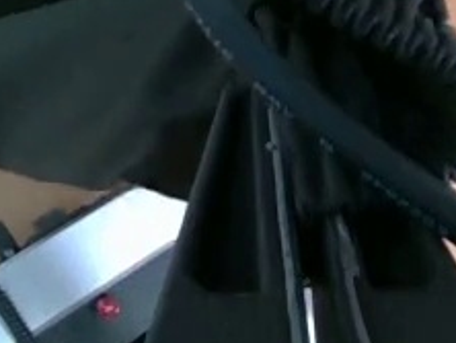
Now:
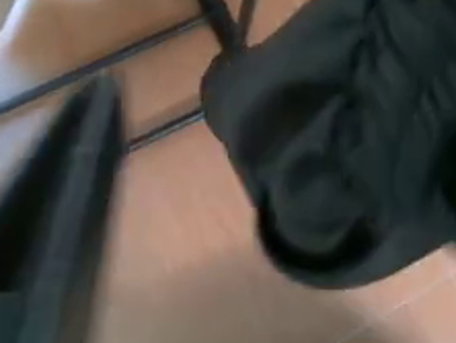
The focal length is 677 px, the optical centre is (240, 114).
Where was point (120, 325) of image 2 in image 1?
out of view
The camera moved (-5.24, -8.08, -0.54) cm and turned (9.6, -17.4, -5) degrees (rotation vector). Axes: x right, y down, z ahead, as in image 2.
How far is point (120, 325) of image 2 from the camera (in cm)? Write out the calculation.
In image 1: out of view, so can't triangulate
Estimated depth ≈ 116.2 cm
